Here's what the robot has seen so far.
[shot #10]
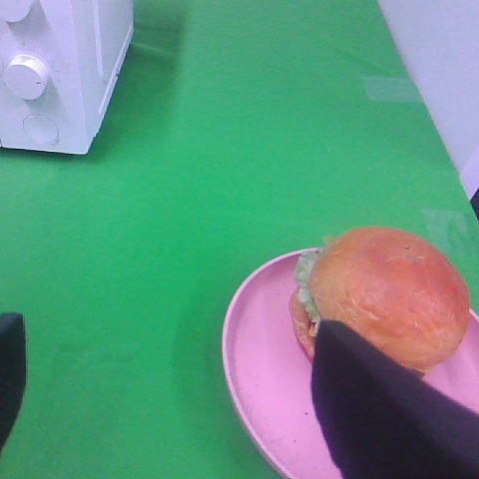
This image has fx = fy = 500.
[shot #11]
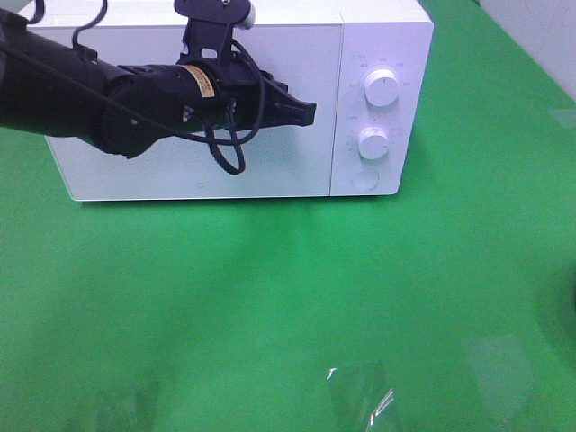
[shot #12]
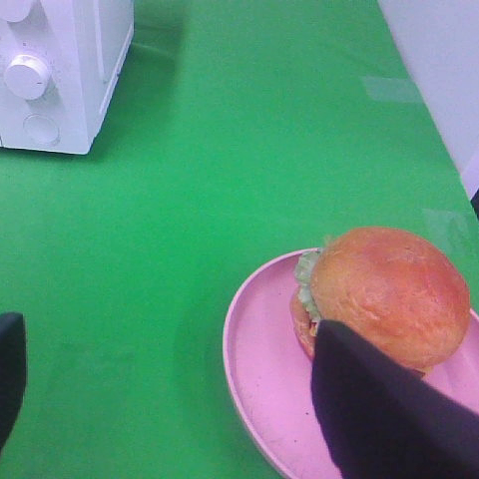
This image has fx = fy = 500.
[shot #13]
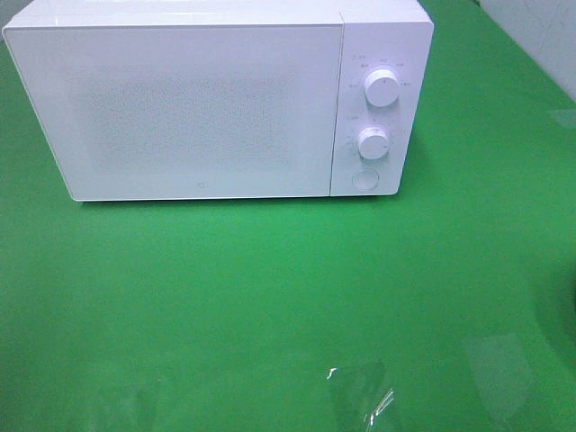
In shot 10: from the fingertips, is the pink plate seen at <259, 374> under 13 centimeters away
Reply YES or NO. NO
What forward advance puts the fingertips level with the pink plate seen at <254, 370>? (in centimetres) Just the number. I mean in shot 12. 20.1
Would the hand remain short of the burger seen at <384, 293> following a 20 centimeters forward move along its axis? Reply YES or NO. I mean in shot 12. NO
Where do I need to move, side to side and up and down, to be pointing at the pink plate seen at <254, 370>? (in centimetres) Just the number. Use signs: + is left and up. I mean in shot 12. (-6.3, -16.1)
